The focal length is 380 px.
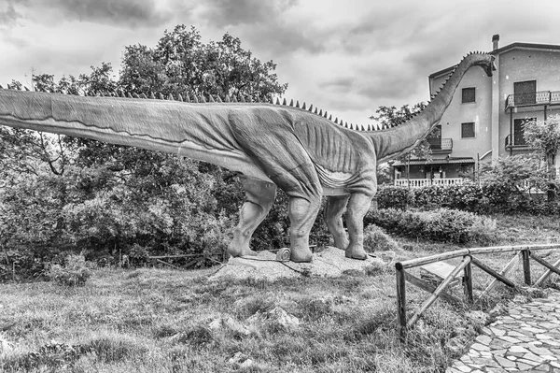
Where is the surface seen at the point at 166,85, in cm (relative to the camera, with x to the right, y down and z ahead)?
(-304, -270, 1027)

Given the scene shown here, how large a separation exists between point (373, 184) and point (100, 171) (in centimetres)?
657

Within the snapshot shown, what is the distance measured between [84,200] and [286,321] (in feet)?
23.1

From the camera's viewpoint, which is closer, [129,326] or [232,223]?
[129,326]

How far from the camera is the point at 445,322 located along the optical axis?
3.92 metres

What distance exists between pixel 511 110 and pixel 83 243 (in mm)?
23046

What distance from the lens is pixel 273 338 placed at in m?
3.80

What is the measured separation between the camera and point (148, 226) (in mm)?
9125

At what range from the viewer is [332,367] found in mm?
3092

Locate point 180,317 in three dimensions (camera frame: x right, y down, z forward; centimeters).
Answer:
(-119, 156, 459)

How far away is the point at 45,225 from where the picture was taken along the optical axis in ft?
29.5

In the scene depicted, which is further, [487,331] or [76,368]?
[487,331]

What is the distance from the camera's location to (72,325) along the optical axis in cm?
430

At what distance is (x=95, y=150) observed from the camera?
10.2m

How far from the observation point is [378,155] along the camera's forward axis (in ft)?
26.7

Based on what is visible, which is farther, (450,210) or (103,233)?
(450,210)

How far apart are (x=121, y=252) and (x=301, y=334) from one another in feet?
22.7

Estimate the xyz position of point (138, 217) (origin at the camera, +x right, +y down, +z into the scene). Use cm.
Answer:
(-331, 72, 897)

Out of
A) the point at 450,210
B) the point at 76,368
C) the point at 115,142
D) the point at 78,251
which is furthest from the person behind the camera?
the point at 450,210

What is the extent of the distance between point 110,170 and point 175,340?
7.22 meters

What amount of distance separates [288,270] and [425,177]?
64.2ft

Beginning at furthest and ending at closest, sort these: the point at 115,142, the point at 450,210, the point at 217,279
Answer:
the point at 450,210, the point at 217,279, the point at 115,142

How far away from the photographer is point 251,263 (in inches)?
268
